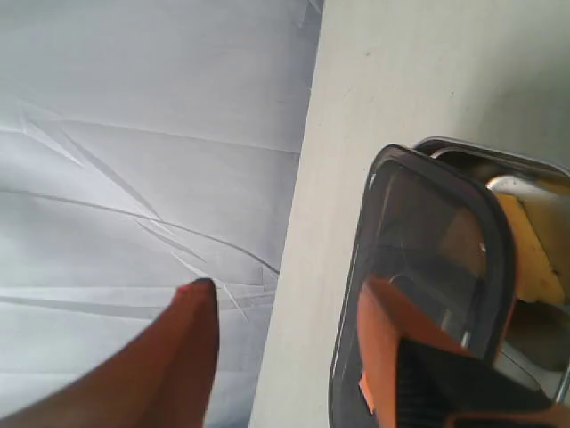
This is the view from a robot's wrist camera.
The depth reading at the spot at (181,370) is 8 centimeters.
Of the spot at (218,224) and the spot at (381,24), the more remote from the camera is the spot at (218,224).
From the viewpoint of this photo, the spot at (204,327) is 10 centimeters away.
